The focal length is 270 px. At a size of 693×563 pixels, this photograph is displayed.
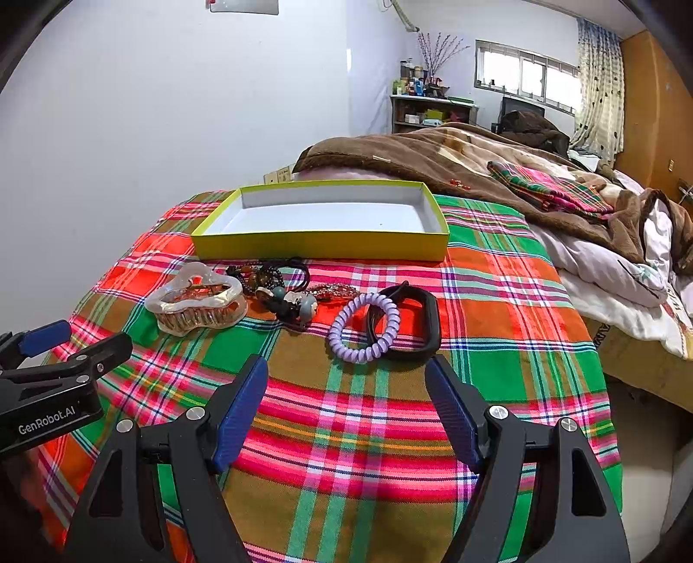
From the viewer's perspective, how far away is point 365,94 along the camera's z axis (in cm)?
156.8

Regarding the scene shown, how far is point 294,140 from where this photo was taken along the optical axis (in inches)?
48.73

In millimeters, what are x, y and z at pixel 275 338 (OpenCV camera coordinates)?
(-51, 35, 192)

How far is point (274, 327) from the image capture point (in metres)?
0.203

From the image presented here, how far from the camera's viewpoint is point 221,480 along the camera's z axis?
4.43 inches

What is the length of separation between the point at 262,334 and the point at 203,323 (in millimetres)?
52

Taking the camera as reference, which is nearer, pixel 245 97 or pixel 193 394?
pixel 193 394

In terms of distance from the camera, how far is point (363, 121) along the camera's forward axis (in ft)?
5.528

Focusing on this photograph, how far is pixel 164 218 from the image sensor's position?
394mm

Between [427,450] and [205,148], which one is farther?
[205,148]

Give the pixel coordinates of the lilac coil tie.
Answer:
[364, 327]

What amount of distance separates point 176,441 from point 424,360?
0.522 ft

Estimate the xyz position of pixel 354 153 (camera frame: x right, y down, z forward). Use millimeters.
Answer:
(24, -306, 537)

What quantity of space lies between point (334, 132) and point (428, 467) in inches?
69.13

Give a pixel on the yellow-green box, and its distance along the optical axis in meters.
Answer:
(321, 247), 0.260 meters

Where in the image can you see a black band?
[416, 325]

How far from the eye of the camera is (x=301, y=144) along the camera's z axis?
4.253 feet

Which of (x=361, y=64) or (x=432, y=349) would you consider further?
(x=361, y=64)

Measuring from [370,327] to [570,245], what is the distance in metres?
0.492

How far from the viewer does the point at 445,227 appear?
0.834 feet
